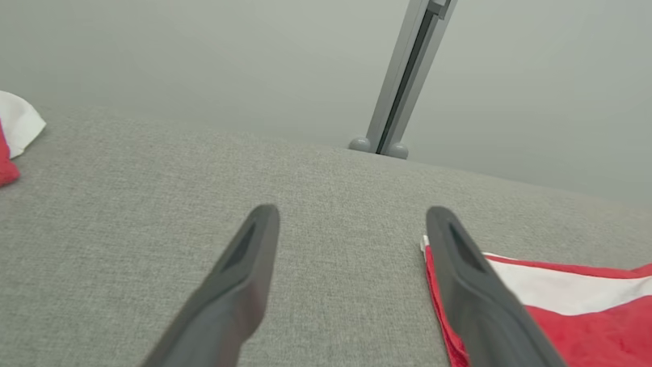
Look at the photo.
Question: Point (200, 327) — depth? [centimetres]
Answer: Roughly 7.1 centimetres.

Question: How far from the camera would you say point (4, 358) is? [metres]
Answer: The depth is 0.174 metres.

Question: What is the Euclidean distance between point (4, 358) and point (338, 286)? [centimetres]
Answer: It's about 15.9 centimetres.

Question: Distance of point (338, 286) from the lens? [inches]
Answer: I'd estimate 9.4 inches.

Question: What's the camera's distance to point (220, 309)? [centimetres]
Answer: I'd estimate 7.5 centimetres.

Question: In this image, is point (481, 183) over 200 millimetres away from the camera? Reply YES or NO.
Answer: YES

